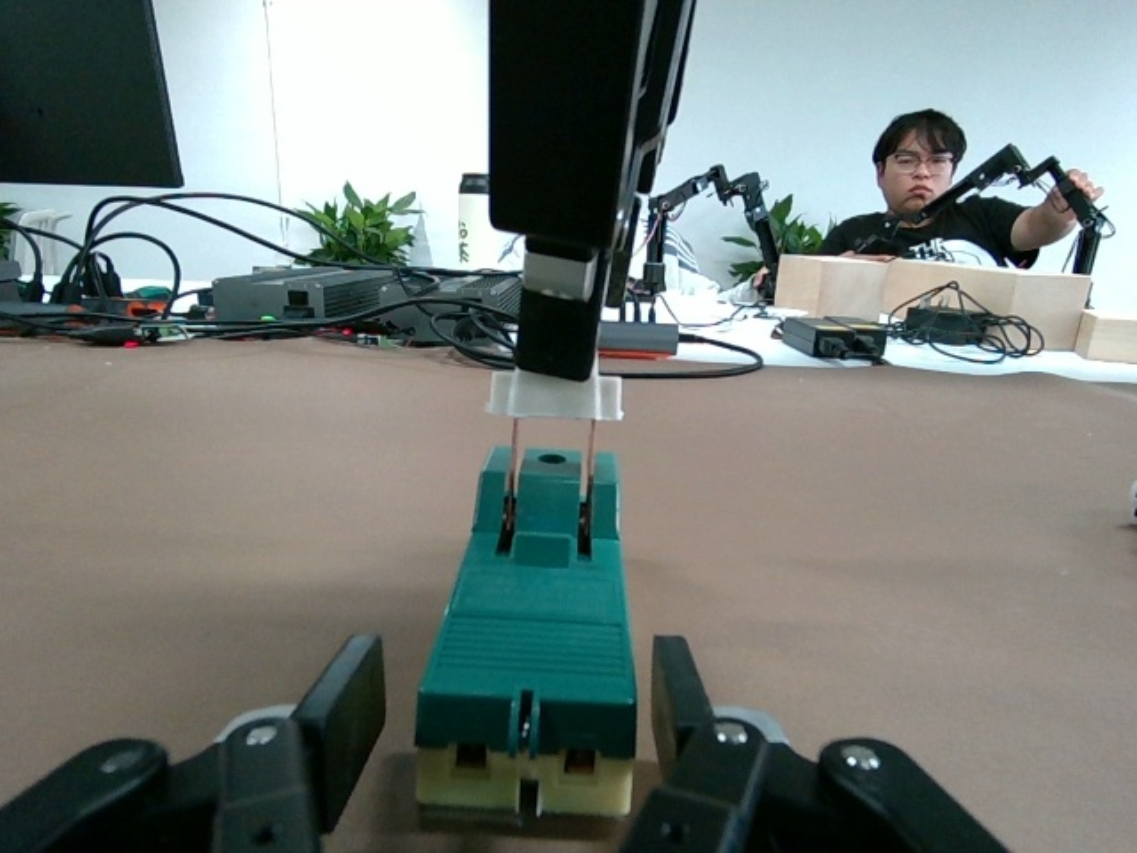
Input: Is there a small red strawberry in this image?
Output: No
